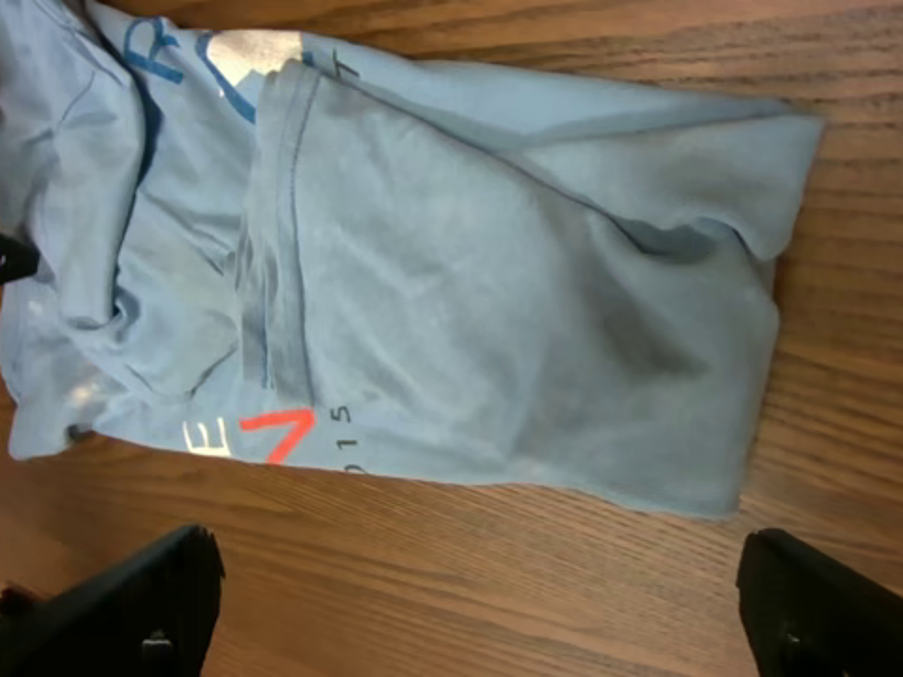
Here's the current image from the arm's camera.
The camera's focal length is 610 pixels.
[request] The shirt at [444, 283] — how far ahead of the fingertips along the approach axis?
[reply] ~0.151 m.
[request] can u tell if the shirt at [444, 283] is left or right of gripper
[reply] Left.
